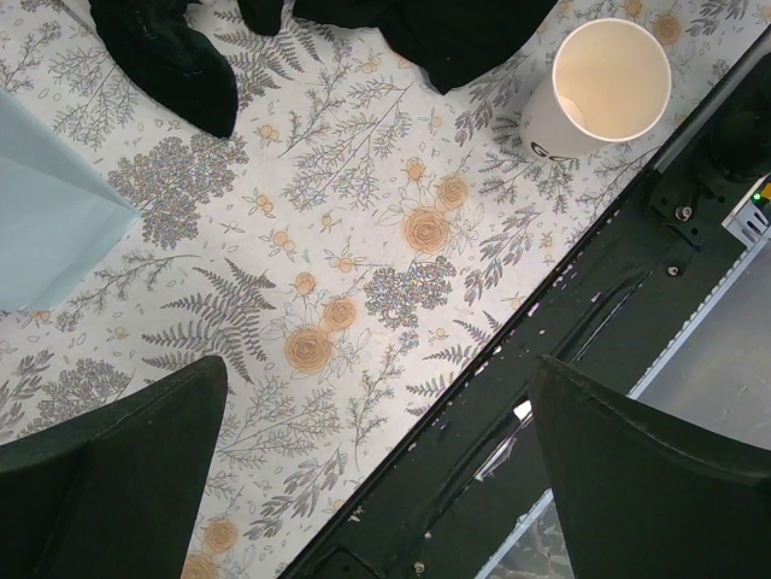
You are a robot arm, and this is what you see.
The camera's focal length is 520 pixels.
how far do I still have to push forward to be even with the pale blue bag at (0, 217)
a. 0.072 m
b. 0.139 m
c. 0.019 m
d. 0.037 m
b.
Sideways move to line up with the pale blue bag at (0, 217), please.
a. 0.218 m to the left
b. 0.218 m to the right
a.
